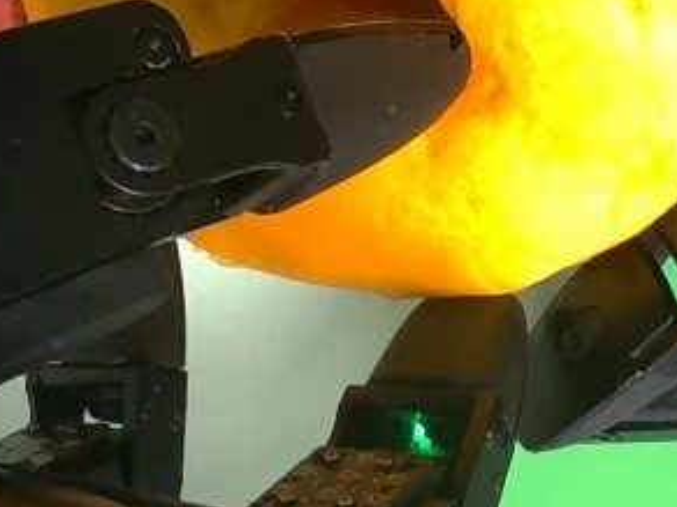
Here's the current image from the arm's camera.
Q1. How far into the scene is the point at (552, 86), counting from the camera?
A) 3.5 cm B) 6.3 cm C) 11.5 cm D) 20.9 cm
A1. C

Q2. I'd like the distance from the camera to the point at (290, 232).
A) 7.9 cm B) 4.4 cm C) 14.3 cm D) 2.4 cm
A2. C

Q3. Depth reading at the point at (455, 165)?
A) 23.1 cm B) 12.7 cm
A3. B

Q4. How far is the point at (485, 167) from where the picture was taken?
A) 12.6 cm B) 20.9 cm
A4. A

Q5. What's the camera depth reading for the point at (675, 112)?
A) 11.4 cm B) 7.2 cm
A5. A

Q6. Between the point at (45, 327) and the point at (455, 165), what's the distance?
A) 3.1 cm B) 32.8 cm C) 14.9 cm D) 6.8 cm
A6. D

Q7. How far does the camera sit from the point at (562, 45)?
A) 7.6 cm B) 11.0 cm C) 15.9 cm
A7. B

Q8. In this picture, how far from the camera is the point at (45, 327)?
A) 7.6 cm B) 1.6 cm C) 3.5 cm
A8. A

